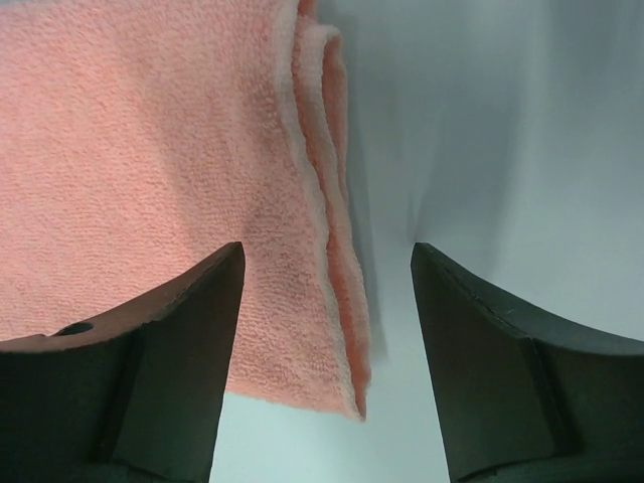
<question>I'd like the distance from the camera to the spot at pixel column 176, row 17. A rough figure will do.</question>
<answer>147 millimeters</answer>
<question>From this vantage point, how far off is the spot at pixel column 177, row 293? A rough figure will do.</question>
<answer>98 millimeters</answer>
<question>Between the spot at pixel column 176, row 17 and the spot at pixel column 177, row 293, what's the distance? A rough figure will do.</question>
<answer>106 millimeters</answer>
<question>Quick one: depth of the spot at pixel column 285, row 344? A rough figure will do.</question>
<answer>173 millimeters</answer>
